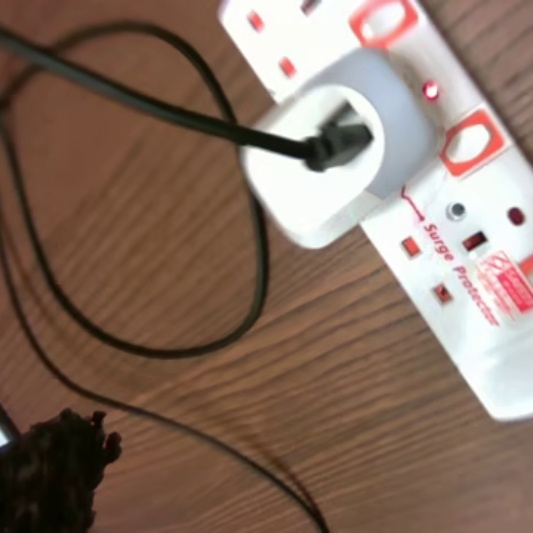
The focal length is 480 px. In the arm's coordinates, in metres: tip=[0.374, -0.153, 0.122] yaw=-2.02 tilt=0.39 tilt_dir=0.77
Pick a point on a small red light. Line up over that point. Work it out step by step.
Small red light: pixel (436, 94)
Spot straight below the gripper: (436, 280)
Offset right in the image ≈ -0.006 m
Offset up in the image ≈ 0.069 m
Image right, in the arm's axes = (cos(yaw), sin(yaw)) = (cos(-2.02), sin(-2.02)) = (-0.434, -0.901)
Image up, in the arm's axes = (-sin(yaw), cos(yaw)) = (0.901, -0.434)
Move = offset right × image right + offset up × image up = -0.006 × (-0.434, -0.901) + 0.069 × (0.901, -0.434) = (0.065, -0.025) m
Goal = tip + move = (0.374, -0.153) + (0.065, -0.025) = (0.439, -0.178) m
Distance to move = √(0.065² + (-0.025)²) = 0.070 m
Lined up to begin with (within 0.02 m)? 0.070 ≥ 0.02, so no
